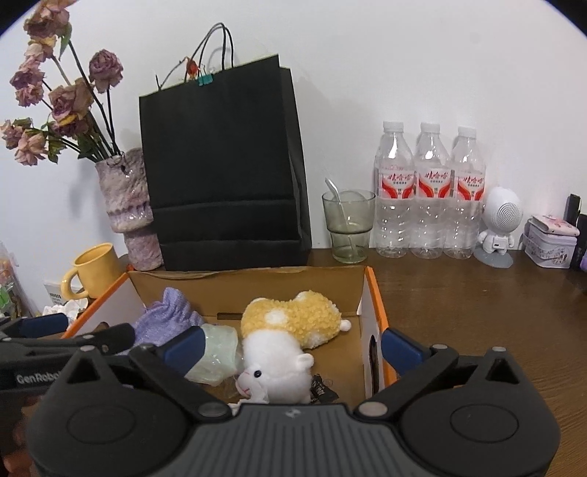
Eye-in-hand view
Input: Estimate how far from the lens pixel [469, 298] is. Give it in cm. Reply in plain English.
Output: Depth: 32.7 centimetres.
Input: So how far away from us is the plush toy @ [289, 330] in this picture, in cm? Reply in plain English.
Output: About 24.8 centimetres.
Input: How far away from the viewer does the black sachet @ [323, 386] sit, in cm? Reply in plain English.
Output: Approximately 22.9 centimetres.
